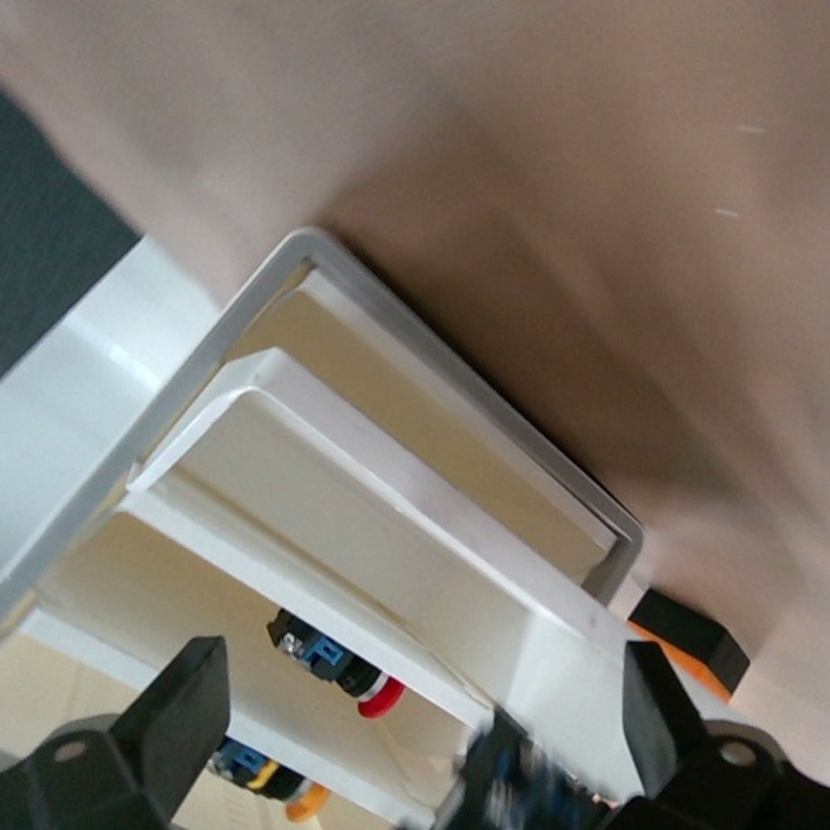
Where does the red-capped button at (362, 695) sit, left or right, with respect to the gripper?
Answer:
left
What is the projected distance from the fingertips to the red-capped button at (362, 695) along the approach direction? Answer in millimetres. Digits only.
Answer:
195
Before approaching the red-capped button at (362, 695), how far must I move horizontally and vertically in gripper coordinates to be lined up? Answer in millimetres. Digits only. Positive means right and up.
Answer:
[-48, -106]
